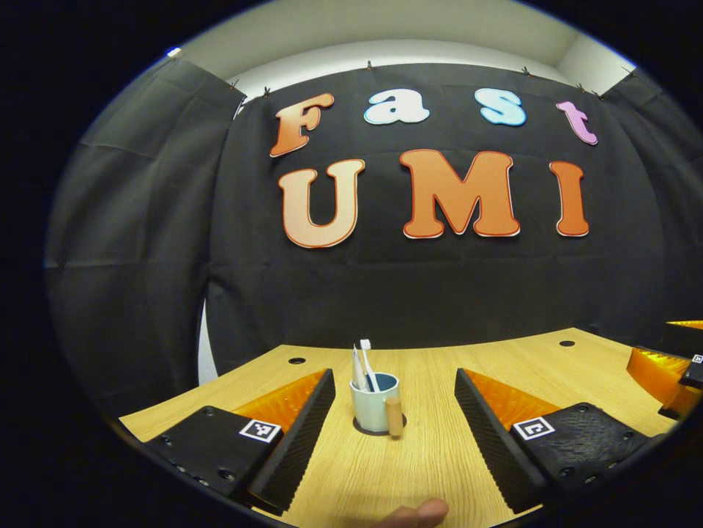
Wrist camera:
Prompt: What's the distance from my viewpoint to the wooden handle located at (394, 416)? Reply in plain English.
Response: Measured from the camera, the wooden handle located at (394, 416) is 26.3 cm away.

Prompt: Determine the additional camera distance of the spot at pixel (466, 279) over the dark round coaster located at (362, 427). Reply in plain English.
Response: Along the viewing axis, the spot at pixel (466, 279) lies beyond the dark round coaster located at (362, 427) by 31.7 cm.

Prompt: How much distance separates the camera from the spot at pixel (449, 127)? Reply in plain English.
Response: The camera is separated from the spot at pixel (449, 127) by 62.7 cm.

